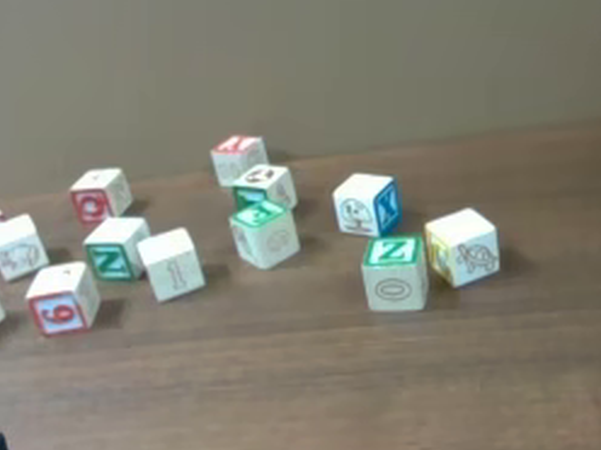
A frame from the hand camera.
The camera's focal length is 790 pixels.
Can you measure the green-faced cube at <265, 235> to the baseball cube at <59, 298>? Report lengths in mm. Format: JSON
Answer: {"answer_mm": 125}
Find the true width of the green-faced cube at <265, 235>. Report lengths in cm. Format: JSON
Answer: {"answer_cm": 3.8}
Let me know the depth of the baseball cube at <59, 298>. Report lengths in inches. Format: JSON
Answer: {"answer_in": 17.9}
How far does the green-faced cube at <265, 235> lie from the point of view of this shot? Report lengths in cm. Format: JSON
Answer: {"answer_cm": 49.2}
